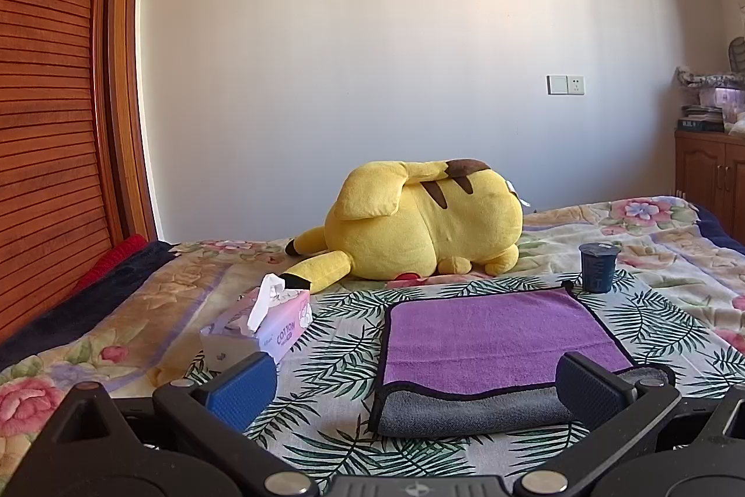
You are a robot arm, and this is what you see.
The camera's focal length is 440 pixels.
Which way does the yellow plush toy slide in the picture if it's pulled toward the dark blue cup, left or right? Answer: right
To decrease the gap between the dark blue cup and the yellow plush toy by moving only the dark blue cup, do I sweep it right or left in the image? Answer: left
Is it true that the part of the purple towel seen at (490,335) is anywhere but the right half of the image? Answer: no
